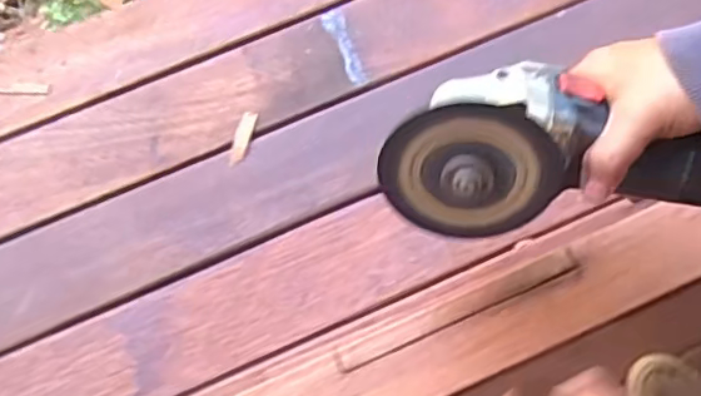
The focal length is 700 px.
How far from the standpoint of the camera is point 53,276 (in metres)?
0.60

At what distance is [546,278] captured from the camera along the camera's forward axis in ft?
1.80

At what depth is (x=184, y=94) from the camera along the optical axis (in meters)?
0.65

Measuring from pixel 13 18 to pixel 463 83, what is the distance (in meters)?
2.15

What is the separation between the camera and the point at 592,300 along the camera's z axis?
544 millimetres

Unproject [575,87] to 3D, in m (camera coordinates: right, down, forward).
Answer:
(0.131, -0.065, 0.409)

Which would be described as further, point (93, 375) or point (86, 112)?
point (86, 112)

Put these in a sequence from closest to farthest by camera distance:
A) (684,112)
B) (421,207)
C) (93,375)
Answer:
1. (684,112)
2. (421,207)
3. (93,375)

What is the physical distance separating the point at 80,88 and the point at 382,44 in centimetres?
28.5

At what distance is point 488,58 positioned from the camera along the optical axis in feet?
2.13

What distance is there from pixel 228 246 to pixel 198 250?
2.6 centimetres

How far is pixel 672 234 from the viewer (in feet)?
1.80

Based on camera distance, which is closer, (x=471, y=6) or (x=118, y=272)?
(x=118, y=272)

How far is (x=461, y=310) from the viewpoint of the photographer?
54.5cm

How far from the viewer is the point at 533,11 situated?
662mm

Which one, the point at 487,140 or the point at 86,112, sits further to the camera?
the point at 86,112

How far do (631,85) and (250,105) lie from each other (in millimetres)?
354

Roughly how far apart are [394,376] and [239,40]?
0.35 metres

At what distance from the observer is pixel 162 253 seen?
23.63 inches

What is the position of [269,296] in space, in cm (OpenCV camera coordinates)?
(-6.7, 8.2, 58.4)

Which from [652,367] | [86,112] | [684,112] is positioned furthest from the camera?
[652,367]

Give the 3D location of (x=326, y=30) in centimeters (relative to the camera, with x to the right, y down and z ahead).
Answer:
(-2.3, -15.8, 66.4)

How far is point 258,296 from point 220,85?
0.660 feet
